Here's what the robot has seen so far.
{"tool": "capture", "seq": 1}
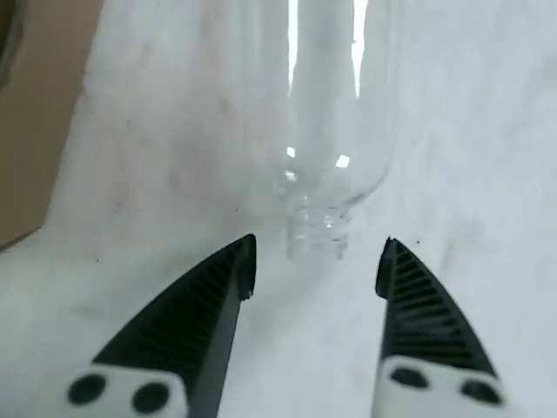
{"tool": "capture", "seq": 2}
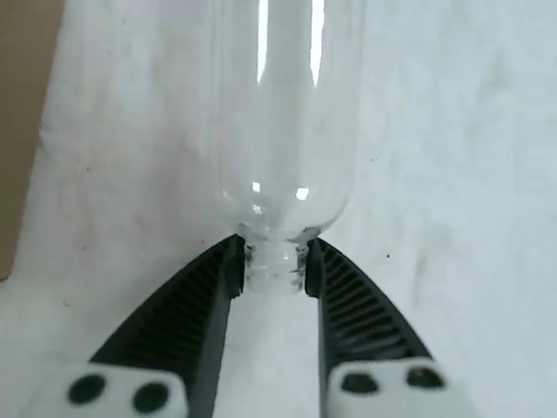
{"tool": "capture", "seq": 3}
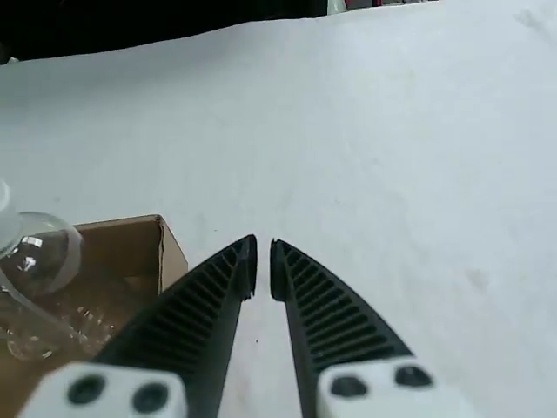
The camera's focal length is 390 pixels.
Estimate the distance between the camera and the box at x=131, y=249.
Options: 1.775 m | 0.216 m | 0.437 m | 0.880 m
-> 0.216 m
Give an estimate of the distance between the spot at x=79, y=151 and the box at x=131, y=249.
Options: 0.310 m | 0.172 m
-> 0.172 m
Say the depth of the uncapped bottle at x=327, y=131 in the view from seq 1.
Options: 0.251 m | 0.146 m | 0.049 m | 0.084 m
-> 0.146 m
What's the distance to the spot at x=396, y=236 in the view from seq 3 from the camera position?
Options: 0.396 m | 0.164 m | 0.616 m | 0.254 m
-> 0.254 m
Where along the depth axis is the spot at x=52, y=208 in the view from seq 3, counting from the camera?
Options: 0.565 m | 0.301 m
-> 0.301 m
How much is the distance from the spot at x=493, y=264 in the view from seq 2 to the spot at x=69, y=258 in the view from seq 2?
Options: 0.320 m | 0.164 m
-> 0.164 m
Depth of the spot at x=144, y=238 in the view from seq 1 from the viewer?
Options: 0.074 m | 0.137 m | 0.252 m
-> 0.137 m
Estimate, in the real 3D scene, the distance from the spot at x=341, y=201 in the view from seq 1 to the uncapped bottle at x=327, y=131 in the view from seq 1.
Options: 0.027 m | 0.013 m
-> 0.027 m
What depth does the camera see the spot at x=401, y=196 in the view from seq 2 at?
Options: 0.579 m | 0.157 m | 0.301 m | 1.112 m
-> 0.157 m
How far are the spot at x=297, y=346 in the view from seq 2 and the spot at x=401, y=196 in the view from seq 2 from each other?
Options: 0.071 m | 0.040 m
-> 0.071 m
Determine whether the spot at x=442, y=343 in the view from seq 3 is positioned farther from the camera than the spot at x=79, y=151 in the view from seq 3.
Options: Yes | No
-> No
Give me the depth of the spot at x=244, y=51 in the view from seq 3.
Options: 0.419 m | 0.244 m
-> 0.419 m
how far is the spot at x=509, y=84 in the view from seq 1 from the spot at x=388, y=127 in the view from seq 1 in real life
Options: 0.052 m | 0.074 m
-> 0.052 m
